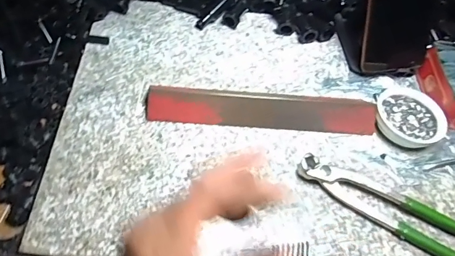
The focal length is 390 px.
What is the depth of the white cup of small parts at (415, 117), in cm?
45.0
